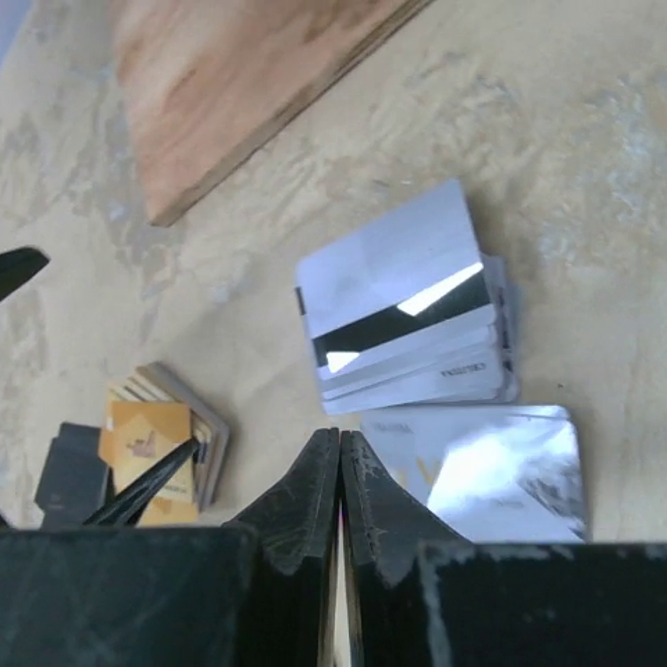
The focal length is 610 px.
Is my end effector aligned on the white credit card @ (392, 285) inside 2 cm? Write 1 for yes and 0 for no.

0

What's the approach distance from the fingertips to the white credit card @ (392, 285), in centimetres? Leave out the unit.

9

